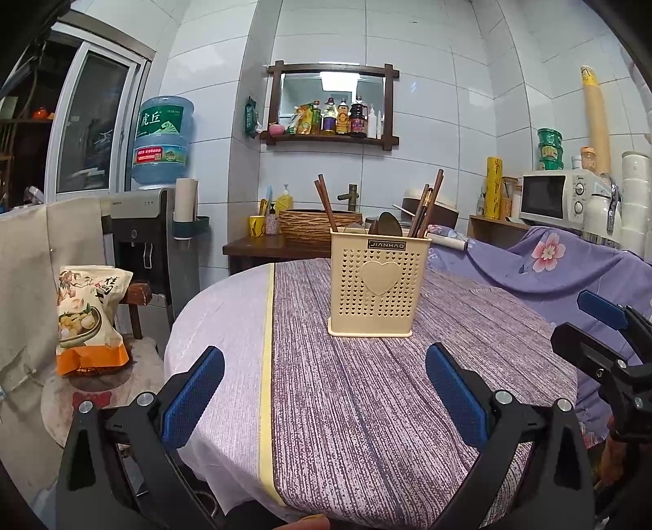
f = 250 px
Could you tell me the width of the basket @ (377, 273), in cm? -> 13.0 cm
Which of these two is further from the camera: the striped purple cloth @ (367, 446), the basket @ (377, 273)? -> the basket
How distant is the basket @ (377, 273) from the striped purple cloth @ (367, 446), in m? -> 0.222 m
